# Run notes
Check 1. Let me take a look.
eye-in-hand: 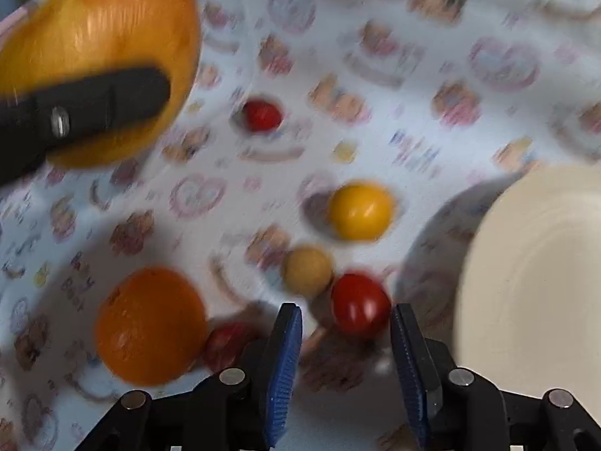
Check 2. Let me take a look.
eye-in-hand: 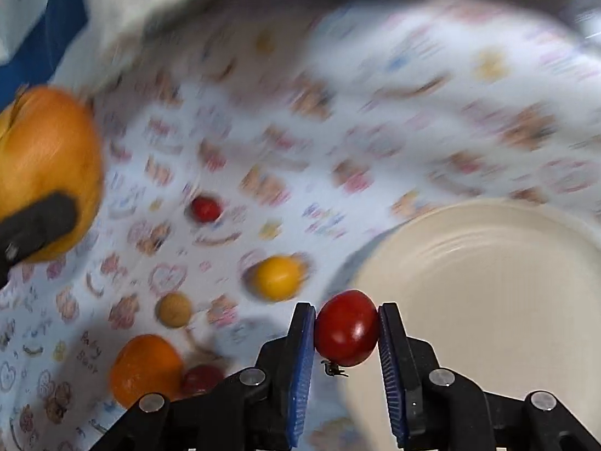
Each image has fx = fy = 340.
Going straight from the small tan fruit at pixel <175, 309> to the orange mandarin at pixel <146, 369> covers five centimetres.
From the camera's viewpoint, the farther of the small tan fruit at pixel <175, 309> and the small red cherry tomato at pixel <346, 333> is the small tan fruit.
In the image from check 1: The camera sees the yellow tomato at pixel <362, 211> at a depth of fourteen centimetres.
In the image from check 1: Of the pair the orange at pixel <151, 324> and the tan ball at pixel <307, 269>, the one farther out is the tan ball.
